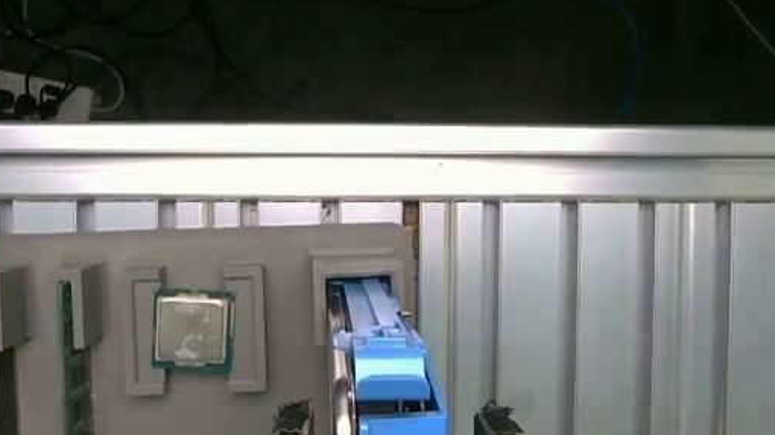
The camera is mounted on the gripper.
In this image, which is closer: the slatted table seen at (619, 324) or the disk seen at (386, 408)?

The disk.

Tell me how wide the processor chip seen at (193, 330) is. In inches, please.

1.4 inches.

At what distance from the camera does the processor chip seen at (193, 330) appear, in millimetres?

272 millimetres.

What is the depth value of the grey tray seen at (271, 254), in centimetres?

28.4 centimetres.

